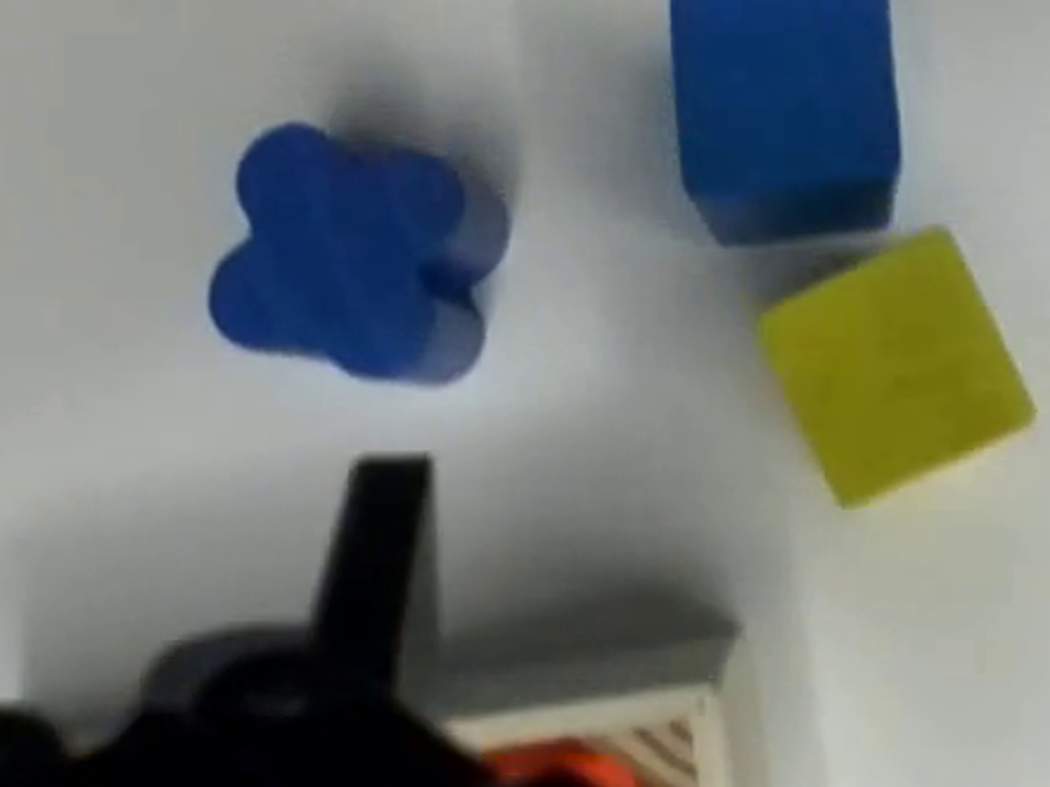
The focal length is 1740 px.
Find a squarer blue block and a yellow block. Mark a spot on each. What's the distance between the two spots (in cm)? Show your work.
Squarer blue block: pixel (783, 36), depth ≈ 23.9 cm
Yellow block: pixel (890, 356), depth ≈ 23.5 cm
Gap in the image plane ≈ 4.6 cm
Depth gap = 23.9 - 23.5 = 0.4 cm
Straight-line distance = √(gap in the image plane² + depth gap²) = √(4.6² + 0.4²) = 4.6 cm
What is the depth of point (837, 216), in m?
0.269
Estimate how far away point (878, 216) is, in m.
0.273
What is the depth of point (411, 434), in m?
0.305
